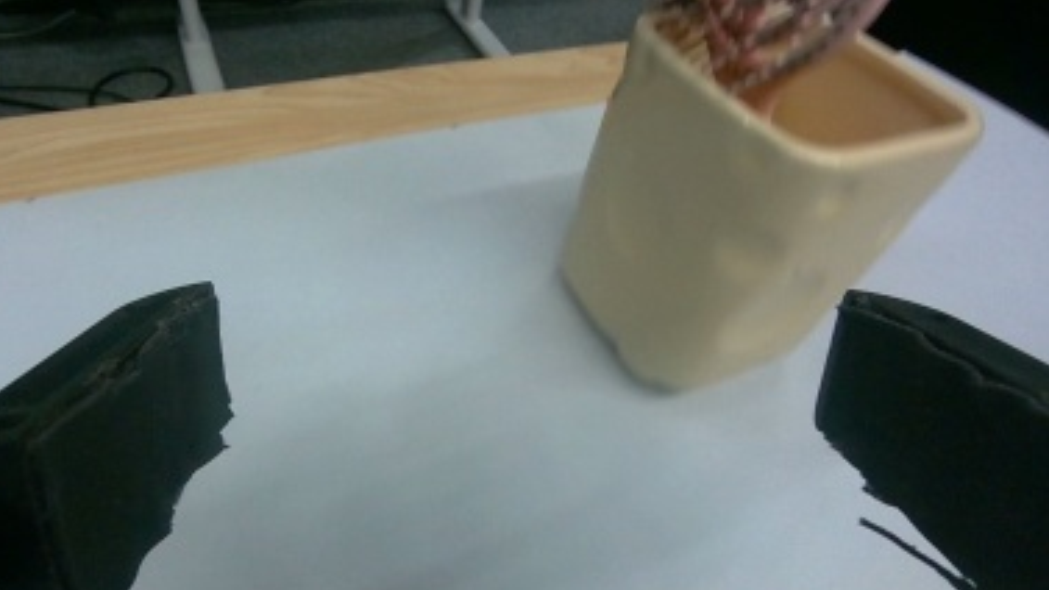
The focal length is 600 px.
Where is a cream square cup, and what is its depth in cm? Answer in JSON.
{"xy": [744, 210], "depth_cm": 16.0}
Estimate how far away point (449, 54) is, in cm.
160.5
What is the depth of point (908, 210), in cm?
17.6
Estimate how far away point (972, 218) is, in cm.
33.5
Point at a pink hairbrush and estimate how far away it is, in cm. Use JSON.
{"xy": [758, 9], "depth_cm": 16.7}
